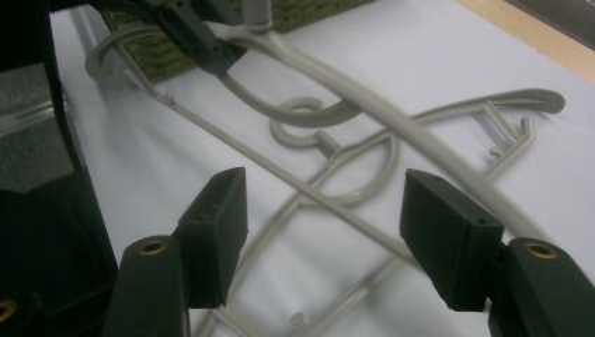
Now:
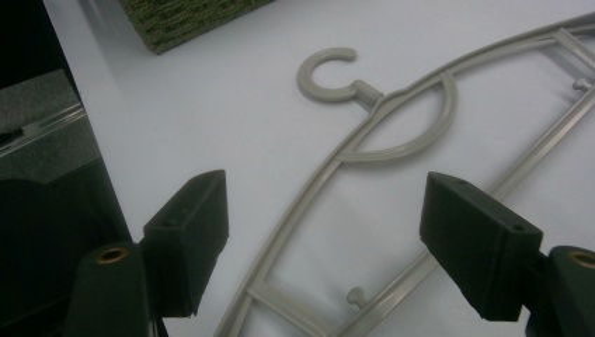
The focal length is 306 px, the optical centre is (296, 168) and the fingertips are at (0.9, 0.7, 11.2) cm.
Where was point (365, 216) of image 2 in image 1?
[315, 251]
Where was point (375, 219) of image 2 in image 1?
[323, 254]
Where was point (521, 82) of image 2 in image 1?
[453, 142]
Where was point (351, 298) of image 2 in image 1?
[294, 321]
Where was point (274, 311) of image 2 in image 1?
[232, 328]
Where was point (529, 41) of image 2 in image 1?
[463, 108]
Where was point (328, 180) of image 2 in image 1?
[288, 218]
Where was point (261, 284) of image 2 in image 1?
[224, 305]
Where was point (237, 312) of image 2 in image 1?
[203, 328]
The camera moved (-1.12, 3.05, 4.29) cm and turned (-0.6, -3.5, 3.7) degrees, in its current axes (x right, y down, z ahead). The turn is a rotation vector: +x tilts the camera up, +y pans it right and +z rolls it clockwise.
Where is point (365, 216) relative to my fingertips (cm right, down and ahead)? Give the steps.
Same point in image 1: (315, 251)
Lens distortion: small
Without the rotation = (315, 251) rotated by (0.6, 3.5, -3.7) degrees = (339, 246)
Disparity in y = 246 − 216 = 30 px
Pixels from centre = 246 − 168 = 78 px
Depth = (focal length × move down − pixels from centre × move ahead) ÷ disparity = (306 × 3.05 − 78 × 4.29) ÷ 30 = (933.3 − 334.62) ÷ 30 = 598.68 ÷ 30 = 20.0 cm
Right of the camera = (x − centre x) × depth ÷ focal length = (365 − 296) × 20.0 ÷ 306 = 4.5 cm
Down from the camera = (y − centre y) × depth ÷ focal length = (216 − 168) × 20.0 ÷ 306 = 3.1 cm
From the fingertips = (right, down, depth) − fingertips = (4.5, 3.1, 20.0) − (0.9, 0.7, 11.2) = (3.6, 2.4, 8.8) cm
Would closing now pinch that exact spot? no
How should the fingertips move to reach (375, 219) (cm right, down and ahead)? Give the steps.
Same point in image 1: (323, 254)
Lens distortion: small
Without the rotation = (323, 254) rotated by (0.6, 3.5, -3.7) degrees = (347, 249)
Disparity in y = 249 − 219 = 30 px
Pixels from centre = 249 − 168 = 81 px
Depth = (focal length × move down − pixels from centre × move ahead) ÷ disparity = (306 × 3.05 − 81 × 4.29) ÷ 30 = (933.3 − 347.49) ÷ 30 = 585.81 ÷ 30 = 19.5 cm
Right of the camera = (x − centre x) × depth ÷ focal length = (375 − 296) × 19.5 ÷ 306 = 5.0 cm
Down from the camera = (y − centre y) × depth ÷ focal length = (219 − 168) × 19.5 ÷ 306 = 3.2 cm
From the fingertips = (right, down, depth) − fingertips = (5.0, 3.2, 19.5) − (0.9, 0.7, 11.2) = (4.1, 2.5, 8.3) cm
Would closing now pinch that exact spot? no
